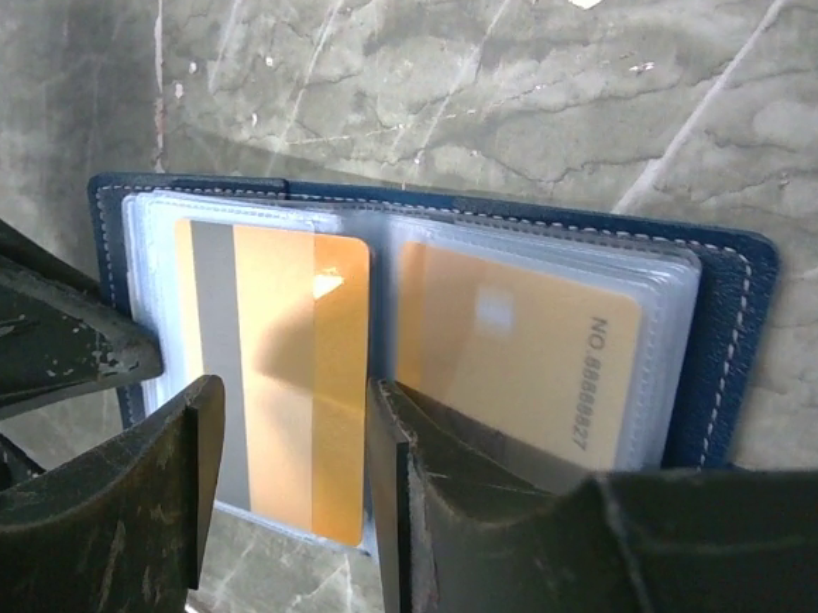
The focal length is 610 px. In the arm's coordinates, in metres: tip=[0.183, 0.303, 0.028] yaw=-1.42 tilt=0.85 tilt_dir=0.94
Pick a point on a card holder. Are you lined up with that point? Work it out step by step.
Card holder: at (736, 255)
Spot straight below the gripper: (312, 385)
Offset right in the picture ≈ 0.082 m
Offset up in the picture ≈ 0.042 m
Picture right, in the arm's axes = (cos(yaw), sin(yaw)) = (cos(-1.42), sin(-1.42)) = (0.150, -0.989)
Picture up, in the arm's axes = (-sin(yaw), cos(yaw)) = (0.989, 0.150)
Move = offset right · picture right + offset up · picture up = 0.082 · (0.150, -0.989) + 0.042 · (0.989, 0.150) = (0.054, -0.075) m
Goal = tip + move = (0.183, 0.303) + (0.054, -0.075) = (0.237, 0.228) m
Distance to move = √(0.054² + (-0.075)²) = 0.092 m
Lined up (within 0.02 m)? 0.092 ≥ 0.02, so no
